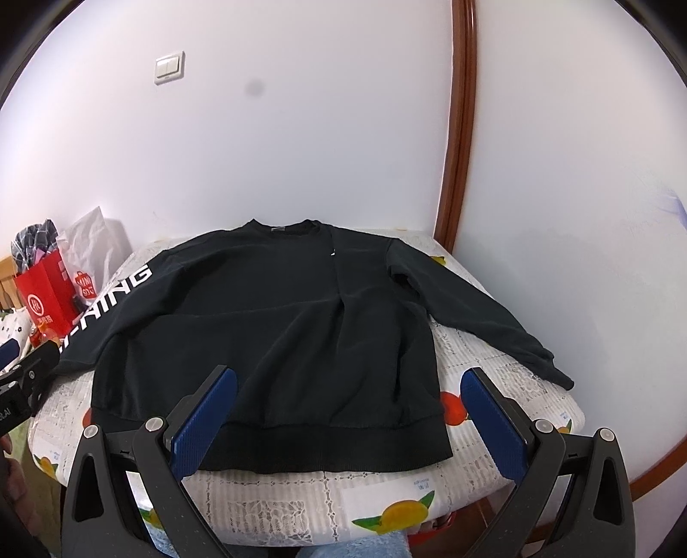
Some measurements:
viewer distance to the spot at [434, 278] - 553mm
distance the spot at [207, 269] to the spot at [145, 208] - 369mm
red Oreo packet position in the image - Not found
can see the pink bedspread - No
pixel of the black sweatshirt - [275, 339]
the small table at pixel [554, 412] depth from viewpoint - 290mm
